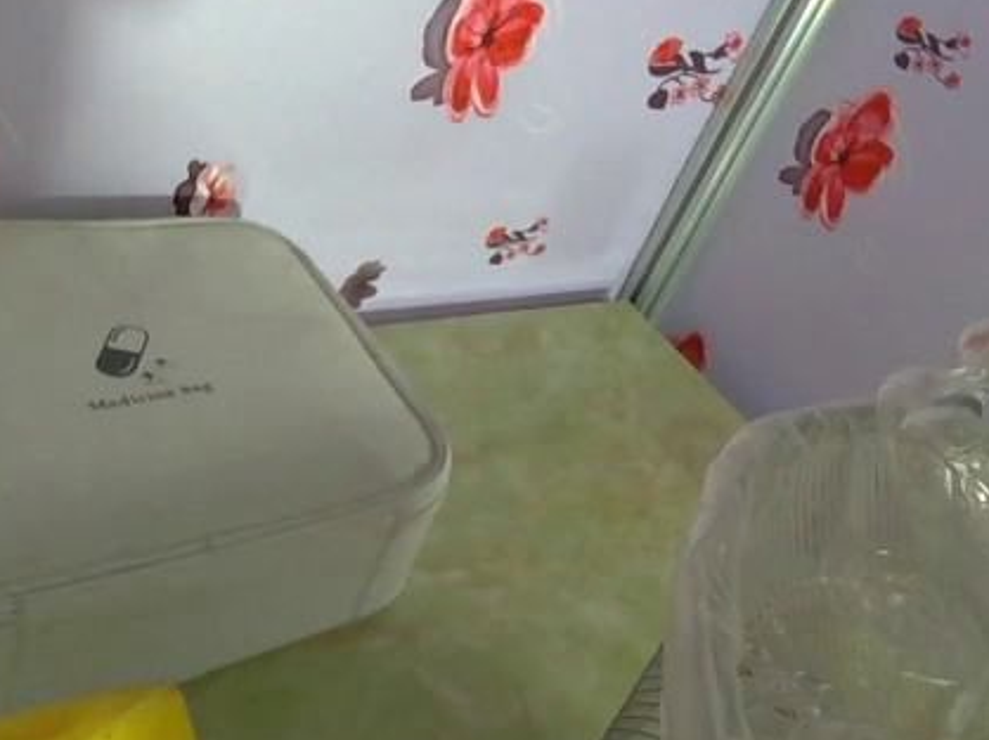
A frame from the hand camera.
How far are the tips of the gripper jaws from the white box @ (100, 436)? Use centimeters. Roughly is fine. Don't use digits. Thirty-six centimetres.
